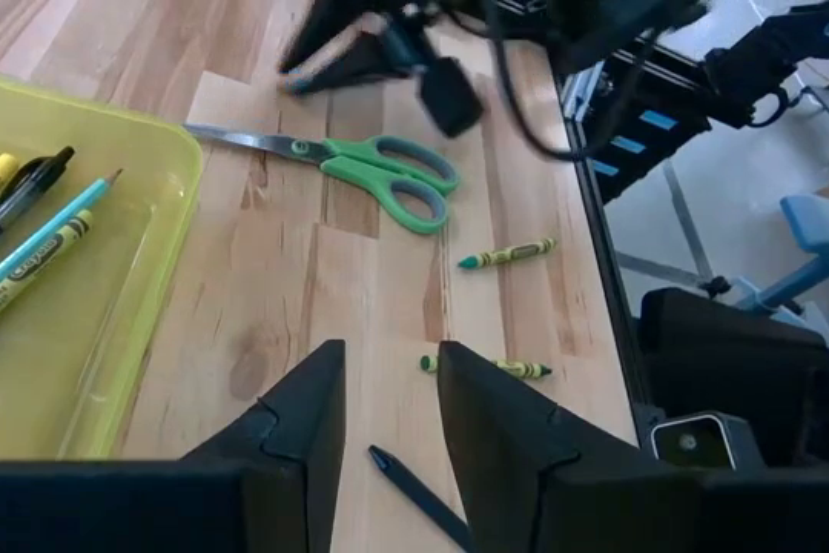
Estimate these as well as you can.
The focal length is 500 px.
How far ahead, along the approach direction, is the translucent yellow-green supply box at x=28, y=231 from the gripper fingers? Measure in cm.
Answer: 13.8cm
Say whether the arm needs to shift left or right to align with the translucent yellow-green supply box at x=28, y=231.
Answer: left
